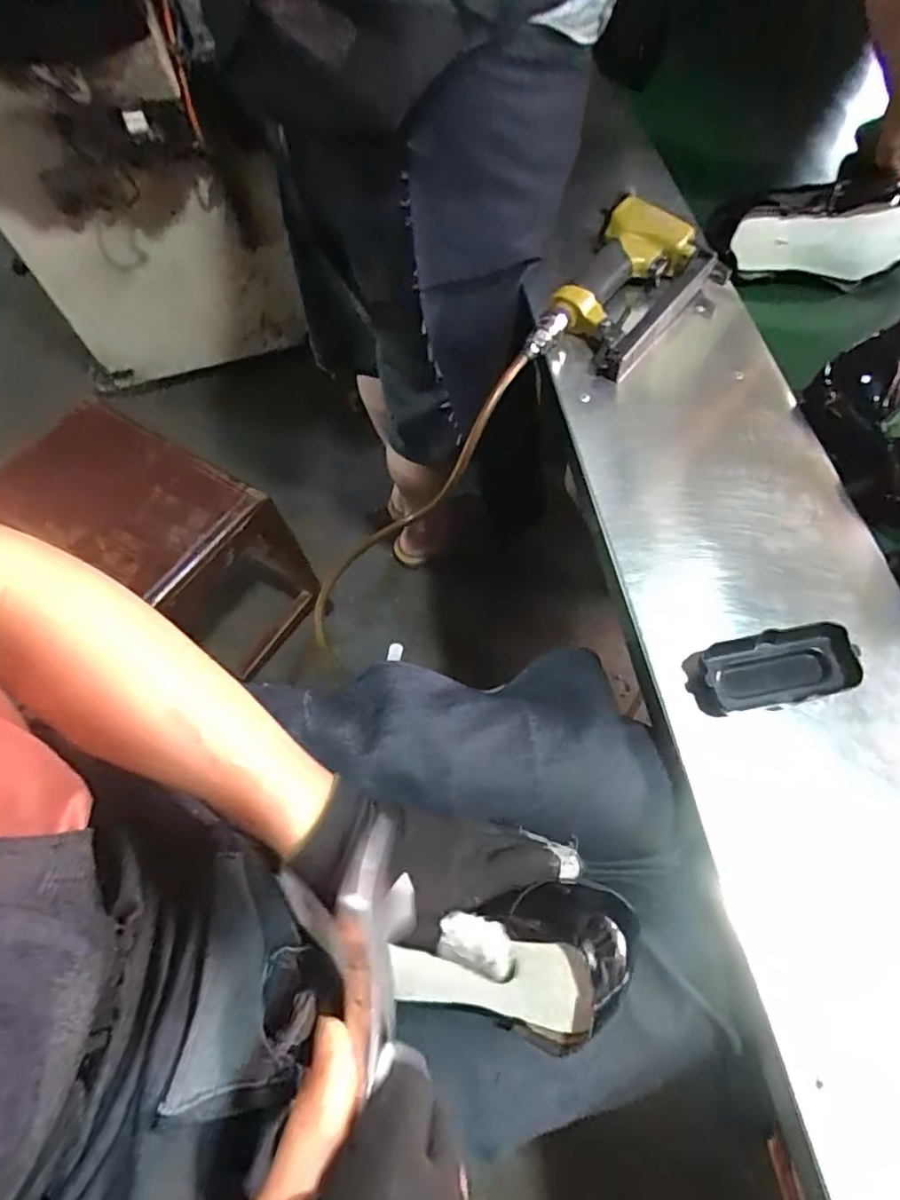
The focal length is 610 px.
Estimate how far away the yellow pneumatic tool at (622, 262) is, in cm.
59.1
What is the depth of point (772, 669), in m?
0.43
